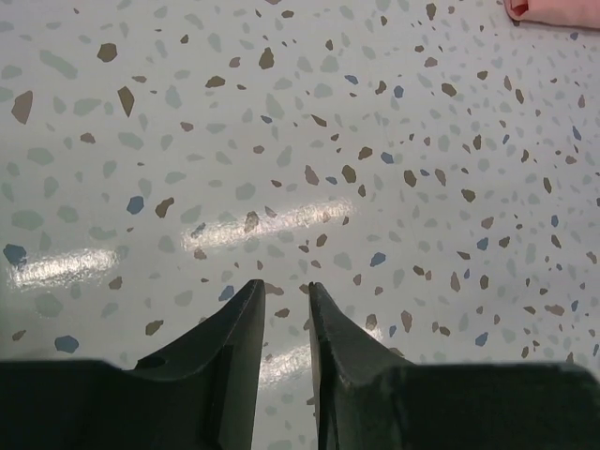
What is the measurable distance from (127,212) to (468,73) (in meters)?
0.412

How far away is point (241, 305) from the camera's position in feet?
0.371

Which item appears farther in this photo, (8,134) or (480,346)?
(480,346)

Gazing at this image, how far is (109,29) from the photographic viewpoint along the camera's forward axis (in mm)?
312

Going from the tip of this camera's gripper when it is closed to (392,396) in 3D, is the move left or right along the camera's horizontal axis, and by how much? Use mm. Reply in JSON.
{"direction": "right", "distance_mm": 17}

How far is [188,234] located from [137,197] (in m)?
0.051

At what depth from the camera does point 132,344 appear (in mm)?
278

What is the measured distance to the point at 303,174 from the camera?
1.141 ft

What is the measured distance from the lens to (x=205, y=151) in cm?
32.1

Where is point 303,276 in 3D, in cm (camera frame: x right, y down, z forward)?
(-0.3, 4.3, 33.1)

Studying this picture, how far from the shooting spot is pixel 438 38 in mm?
434

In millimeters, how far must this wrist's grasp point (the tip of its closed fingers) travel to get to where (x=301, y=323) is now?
185

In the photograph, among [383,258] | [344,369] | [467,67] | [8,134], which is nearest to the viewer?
[344,369]

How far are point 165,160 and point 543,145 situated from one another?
0.453m

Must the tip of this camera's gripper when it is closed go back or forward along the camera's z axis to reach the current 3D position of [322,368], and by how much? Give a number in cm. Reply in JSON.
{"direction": "back", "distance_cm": 6.3}

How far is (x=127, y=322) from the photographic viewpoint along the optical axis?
28.0 centimetres

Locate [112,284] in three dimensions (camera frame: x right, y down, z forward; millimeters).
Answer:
(-149, 44, 281)

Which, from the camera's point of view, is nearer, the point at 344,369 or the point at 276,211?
the point at 344,369

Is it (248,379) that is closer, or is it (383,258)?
(248,379)

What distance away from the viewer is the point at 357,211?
36.0 centimetres

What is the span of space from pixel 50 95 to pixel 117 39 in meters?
0.074

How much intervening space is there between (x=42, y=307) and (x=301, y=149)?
9.69 inches

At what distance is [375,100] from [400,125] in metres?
0.038

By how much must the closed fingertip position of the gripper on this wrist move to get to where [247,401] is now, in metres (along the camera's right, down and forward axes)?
(-0.010, 0.028, -0.039)

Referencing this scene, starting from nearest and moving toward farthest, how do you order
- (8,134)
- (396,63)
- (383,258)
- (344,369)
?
1. (344,369)
2. (8,134)
3. (383,258)
4. (396,63)

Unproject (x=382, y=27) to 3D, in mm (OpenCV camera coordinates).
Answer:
(86, -226, 409)

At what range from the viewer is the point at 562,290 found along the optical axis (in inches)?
16.99
